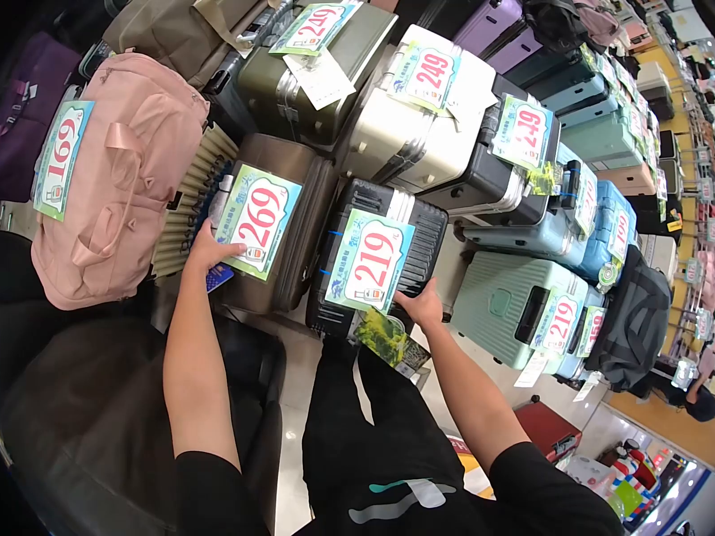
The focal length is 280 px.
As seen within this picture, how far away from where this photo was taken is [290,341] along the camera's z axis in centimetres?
116.5

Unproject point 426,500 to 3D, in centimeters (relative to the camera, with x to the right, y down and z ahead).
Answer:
(7.5, 27.8, 23.2)

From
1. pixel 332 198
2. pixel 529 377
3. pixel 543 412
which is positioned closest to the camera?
pixel 332 198

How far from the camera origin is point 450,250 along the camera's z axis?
1236mm

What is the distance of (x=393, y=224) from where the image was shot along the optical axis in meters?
0.57

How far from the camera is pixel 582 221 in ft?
1.98

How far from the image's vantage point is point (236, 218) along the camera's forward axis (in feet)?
1.72

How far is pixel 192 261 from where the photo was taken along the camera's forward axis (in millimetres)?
420

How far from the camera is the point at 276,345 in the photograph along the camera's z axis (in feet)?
3.68

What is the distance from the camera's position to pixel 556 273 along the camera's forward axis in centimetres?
69.6

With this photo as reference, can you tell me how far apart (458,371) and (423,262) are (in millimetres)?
291

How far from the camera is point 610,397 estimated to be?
4.952 ft

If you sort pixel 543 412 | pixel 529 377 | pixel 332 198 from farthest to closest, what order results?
pixel 543 412
pixel 529 377
pixel 332 198

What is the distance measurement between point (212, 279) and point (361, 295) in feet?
1.04

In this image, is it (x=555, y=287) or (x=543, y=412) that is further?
(x=543, y=412)

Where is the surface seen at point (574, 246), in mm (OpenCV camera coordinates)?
(708, -72, 692)

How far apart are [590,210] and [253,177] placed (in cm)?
93.8

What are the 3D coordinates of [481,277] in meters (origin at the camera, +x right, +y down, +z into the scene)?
(0.515, 0.037, 1.063)

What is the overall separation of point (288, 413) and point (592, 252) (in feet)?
4.86

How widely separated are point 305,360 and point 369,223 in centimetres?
81.9

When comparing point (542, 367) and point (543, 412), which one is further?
point (543, 412)

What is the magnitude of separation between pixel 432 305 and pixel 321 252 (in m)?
0.29
